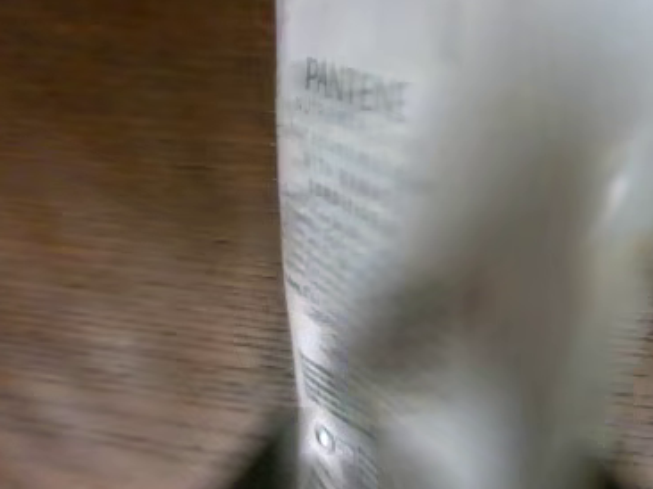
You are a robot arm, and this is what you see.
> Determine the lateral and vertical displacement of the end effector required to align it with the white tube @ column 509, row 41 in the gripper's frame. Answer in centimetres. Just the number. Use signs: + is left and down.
[-1.6, -6.0]
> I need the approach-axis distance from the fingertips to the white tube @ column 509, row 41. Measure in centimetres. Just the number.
1.8
